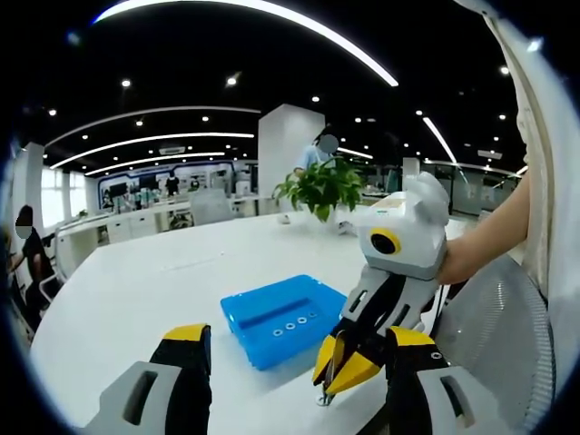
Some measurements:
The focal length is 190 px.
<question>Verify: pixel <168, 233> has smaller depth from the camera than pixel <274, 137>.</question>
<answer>yes</answer>
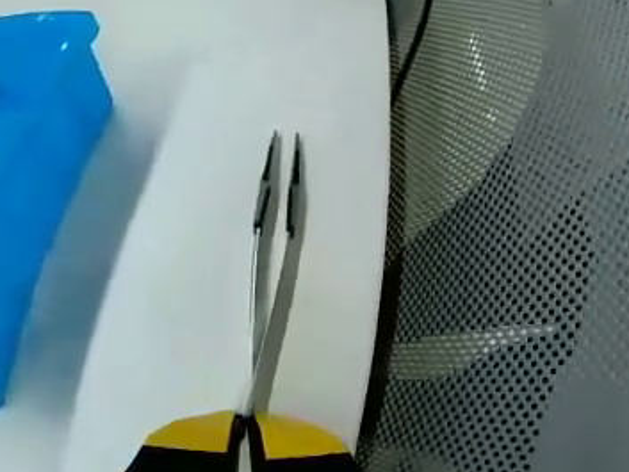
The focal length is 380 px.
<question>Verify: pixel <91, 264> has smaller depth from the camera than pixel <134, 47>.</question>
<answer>yes</answer>
